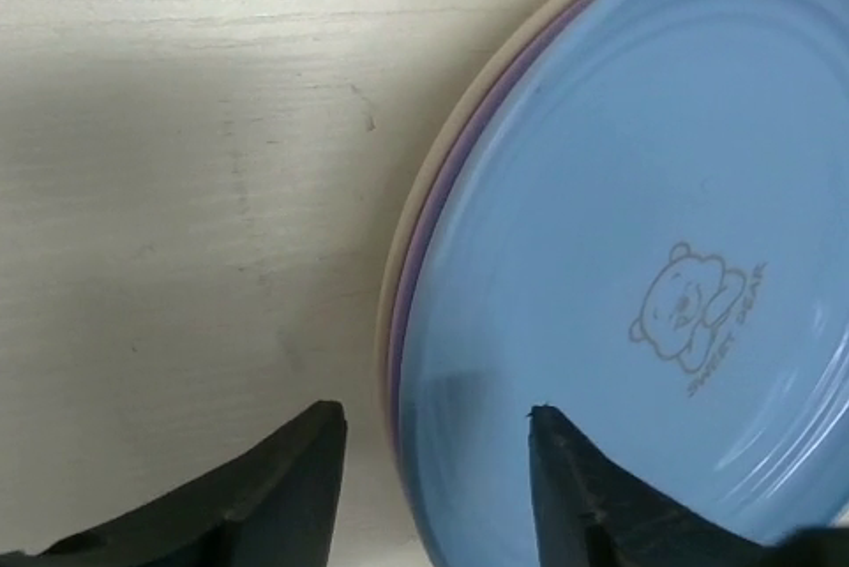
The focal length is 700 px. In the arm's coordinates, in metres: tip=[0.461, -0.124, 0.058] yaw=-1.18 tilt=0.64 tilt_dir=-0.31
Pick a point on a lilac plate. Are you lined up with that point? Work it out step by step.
Lilac plate: at (428, 225)
Going straight down, the gripper lands at: (423, 409)
Error right in the picture ≈ 0.001 m
Error up in the picture ≈ 0.042 m
Picture right, in the arm's axes = (cos(yaw), sin(yaw)) = (cos(-1.18), sin(-1.18)) = (0.381, -0.925)
Picture up, in the arm's axes = (-sin(yaw), cos(yaw)) = (0.925, 0.381)
Move = error right × picture right + error up × picture up = 0.001 × (0.381, -0.925) + 0.042 × (0.925, 0.381) = (0.039, 0.015) m
New position = tip + move = (0.461, -0.124) + (0.039, 0.015) = (0.500, -0.109) m
Length of the move = √(0.039² + 0.015²) = 0.042 m
Lined up (within 0.02 m)? 0.042 ≥ 0.02, so no
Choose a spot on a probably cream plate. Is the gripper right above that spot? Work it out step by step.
Probably cream plate: at (392, 274)
Going straight down, the gripper lands at: (423, 409)
Error right in the picture ≈ -0.002 m
Error up in the picture ≈ 0.028 m
Picture right, in the arm's axes = (cos(yaw), sin(yaw)) = (cos(-1.18), sin(-1.18)) = (0.381, -0.925)
Picture up, in the arm's axes = (-sin(yaw), cos(yaw)) = (0.925, 0.381)
Move = error right × picture right + error up × picture up = -0.002 × (0.381, -0.925) + 0.028 × (0.925, 0.381) = (0.025, 0.013) m
New position = tip + move = (0.461, -0.124) + (0.025, 0.013) = (0.486, -0.111) m
Length of the move = √(0.025² + 0.013²) = 0.028 m
Lined up (within 0.02 m)? 0.028 ≥ 0.02, so no
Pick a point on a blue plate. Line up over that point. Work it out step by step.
Blue plate: at (736, 230)
Going straight down, the gripper lands at: (423, 409)
Error right in the picture ≈ 0.103 m
Error up in the picture ≈ 0.026 m
Picture right, in the arm's axes = (cos(yaw), sin(yaw)) = (cos(-1.18), sin(-1.18)) = (0.381, -0.925)
Picture up, in the arm's axes = (-sin(yaw), cos(yaw)) = (0.925, 0.381)
Move = error right × picture right + error up × picture up = 0.103 × (0.381, -0.925) + 0.026 × (0.925, 0.381) = (0.063, -0.085) m
New position = tip + move = (0.461, -0.124) + (0.063, -0.085) = (0.524, -0.209) m
Length of the move = √(0.063² + (-0.085)²) = 0.106 m
Already lined up (within 0.02 m)? 0.106 ≥ 0.02, so no
